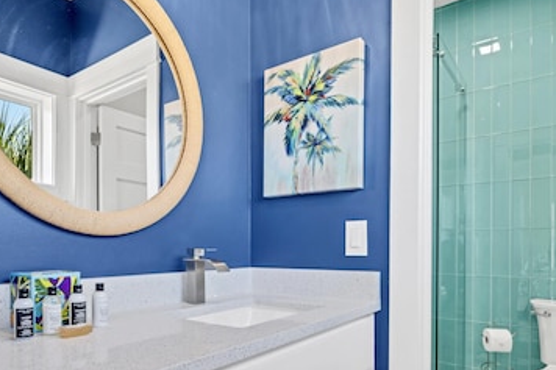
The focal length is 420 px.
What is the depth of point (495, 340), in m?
2.35
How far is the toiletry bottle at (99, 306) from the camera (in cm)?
110.7
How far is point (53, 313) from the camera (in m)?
1.00
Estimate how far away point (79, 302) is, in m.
1.03
